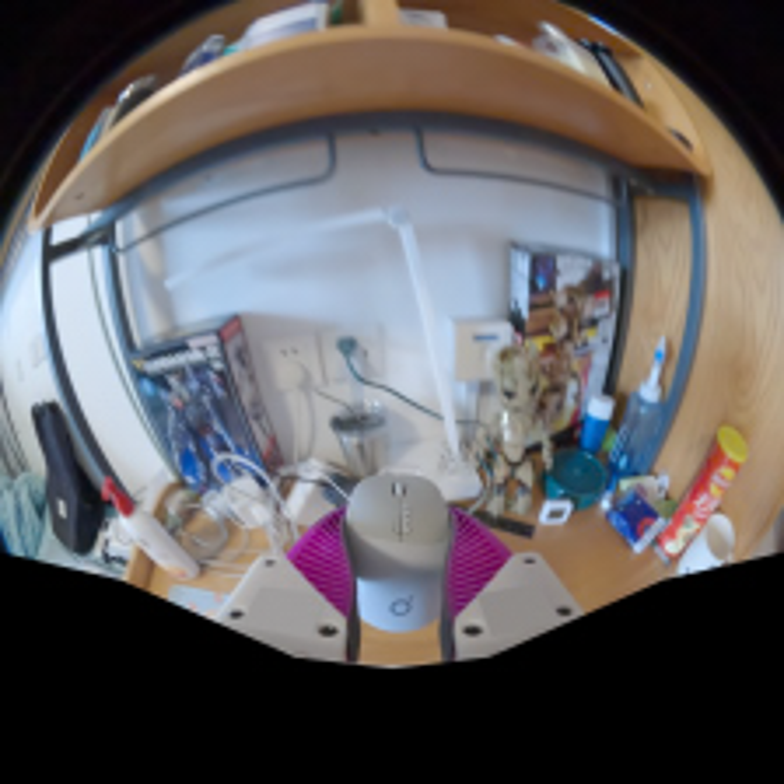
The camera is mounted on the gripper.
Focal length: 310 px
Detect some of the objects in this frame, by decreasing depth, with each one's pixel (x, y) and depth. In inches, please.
1. teal round container: [579, 477]; 16.6 in
2. gold robot figurine: [519, 421]; 16.4 in
3. model kit box: [561, 302]; 15.0 in
4. model kit box: [197, 390]; 15.0 in
5. white spray bottle: [642, 414]; 14.2 in

